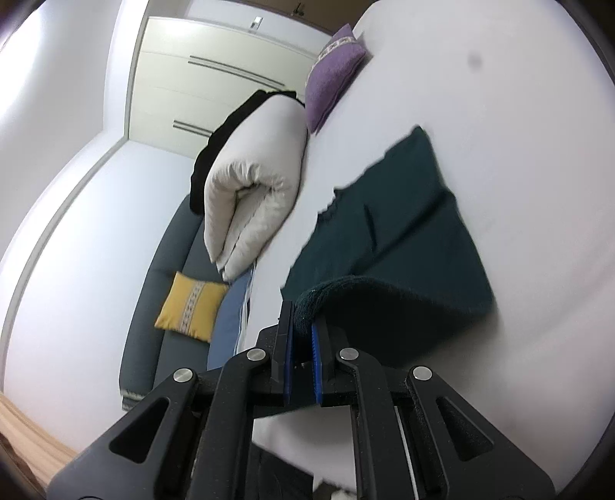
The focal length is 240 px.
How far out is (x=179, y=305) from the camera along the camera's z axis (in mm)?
1384

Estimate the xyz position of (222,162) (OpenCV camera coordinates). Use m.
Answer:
(-0.314, -0.348, 0.881)

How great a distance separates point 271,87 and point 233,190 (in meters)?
1.957

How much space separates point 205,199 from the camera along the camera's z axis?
1.006m

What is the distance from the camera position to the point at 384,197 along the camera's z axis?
1.309ft

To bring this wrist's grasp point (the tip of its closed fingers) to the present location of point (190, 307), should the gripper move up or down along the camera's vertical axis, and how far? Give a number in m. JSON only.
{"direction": "down", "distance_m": 0.329}

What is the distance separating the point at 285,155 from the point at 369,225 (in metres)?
0.669

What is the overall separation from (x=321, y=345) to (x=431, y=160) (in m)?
0.332

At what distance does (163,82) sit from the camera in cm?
199.8

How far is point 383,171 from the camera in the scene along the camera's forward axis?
0.422 metres

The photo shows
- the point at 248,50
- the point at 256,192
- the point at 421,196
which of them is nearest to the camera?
the point at 421,196

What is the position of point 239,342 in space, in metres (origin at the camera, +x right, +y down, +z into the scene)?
(-0.306, 0.455, 1.104)

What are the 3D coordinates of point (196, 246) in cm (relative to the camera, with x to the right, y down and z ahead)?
(-83.0, -3.1, 179.7)

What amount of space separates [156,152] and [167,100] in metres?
0.738

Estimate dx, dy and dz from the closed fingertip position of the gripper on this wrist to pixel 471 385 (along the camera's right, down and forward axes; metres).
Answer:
(0.169, 0.098, 0.036)

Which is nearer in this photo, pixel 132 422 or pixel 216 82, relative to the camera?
pixel 132 422

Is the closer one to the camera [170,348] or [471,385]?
[471,385]

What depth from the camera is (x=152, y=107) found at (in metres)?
2.230

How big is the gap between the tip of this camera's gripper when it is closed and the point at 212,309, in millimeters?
1439

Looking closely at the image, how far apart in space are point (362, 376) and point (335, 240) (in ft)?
1.518

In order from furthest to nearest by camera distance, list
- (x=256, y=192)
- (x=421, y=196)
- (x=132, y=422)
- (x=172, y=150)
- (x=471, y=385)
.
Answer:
(x=172, y=150)
(x=256, y=192)
(x=421, y=196)
(x=471, y=385)
(x=132, y=422)

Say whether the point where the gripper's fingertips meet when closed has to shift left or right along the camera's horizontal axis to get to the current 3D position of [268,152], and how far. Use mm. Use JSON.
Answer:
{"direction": "left", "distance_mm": 131}

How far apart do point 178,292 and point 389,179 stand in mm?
1479

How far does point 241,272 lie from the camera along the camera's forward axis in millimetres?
1415

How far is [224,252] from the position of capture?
1382mm

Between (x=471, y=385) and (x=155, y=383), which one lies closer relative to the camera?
(x=471, y=385)

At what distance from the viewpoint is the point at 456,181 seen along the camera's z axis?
260 mm
